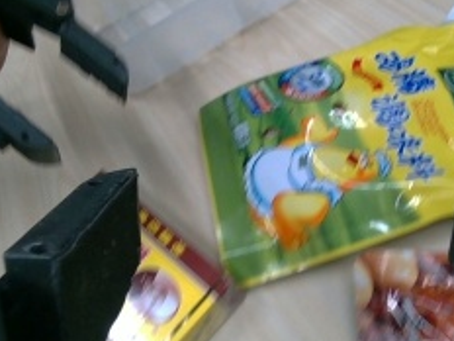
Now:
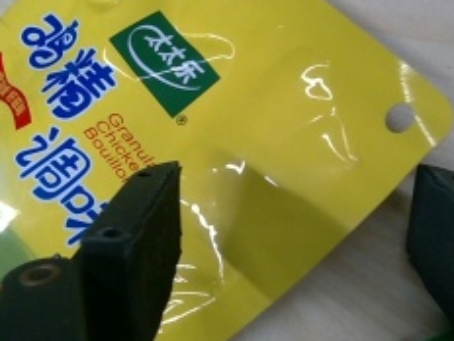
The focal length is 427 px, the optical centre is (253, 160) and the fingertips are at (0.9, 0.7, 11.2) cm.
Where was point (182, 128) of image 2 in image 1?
out of view
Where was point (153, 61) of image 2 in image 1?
out of view
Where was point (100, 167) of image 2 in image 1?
[413, 121]
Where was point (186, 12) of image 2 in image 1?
out of view
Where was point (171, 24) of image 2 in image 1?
out of view
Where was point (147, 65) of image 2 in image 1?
[452, 87]
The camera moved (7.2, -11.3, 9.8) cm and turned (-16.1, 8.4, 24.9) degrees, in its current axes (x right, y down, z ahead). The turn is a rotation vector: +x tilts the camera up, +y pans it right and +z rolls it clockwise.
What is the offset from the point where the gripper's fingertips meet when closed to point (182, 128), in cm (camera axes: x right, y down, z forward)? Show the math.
Same point in image 1: out of view, so can't triangulate
Depth: about 12.5 cm
Right of the camera = (x - centre x) * depth / focal length = (182 - 253) * 12.5 / 427 = -2.1 cm
Down from the camera = (y - centre y) * depth / focal length = (128 - 160) * 12.5 / 427 = -0.9 cm
From the fingertips = (right, down, depth) - fingertips = (-2.1, -0.9, 12.5) - (0.9, 0.7, 11.2) = (-3.0, -1.6, 1.3) cm
Between the fingers? no
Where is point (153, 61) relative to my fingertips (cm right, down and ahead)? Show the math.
Same point in image 1: out of view, so can't triangulate
Depth: about 13.1 cm
Right of the camera = (x - centre x) * depth / focal length = (153 - 253) * 13.1 / 427 = -3.1 cm
Down from the camera = (y - centre y) * depth / focal length = (61 - 160) * 13.1 / 427 = -3.0 cm
From the fingertips = (right, down, depth) - fingertips = (-3.1, -3.0, 13.1) - (0.9, 0.7, 11.2) = (-4.0, -3.7, 1.9) cm
Between the fingers? no
